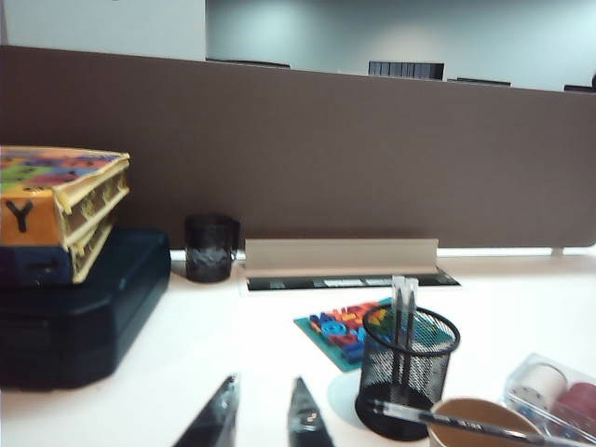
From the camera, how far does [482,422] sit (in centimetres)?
31.6

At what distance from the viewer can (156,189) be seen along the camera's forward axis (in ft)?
2.313

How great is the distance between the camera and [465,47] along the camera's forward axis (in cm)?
502.9

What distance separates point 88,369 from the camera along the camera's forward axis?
1.402 ft

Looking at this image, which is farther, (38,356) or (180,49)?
(180,49)

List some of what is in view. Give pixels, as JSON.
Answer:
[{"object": "mesh holder", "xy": [407, 371]}]

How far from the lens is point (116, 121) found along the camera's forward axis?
2.166 feet

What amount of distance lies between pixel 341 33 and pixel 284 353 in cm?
540.8

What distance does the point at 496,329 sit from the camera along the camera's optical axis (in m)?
0.604

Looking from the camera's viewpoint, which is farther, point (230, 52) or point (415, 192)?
point (230, 52)

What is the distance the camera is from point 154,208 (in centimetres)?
71.4

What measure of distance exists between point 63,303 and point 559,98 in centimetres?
87.3

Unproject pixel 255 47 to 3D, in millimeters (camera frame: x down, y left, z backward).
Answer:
(-2285, 647, -5452)

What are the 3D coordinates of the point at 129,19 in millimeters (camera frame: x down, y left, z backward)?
(-948, 811, -1958)

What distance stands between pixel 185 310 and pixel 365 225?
372mm

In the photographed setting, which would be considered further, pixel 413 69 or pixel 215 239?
pixel 413 69

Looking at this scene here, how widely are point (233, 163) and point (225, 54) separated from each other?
17.322 ft

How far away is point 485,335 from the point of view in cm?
58.5
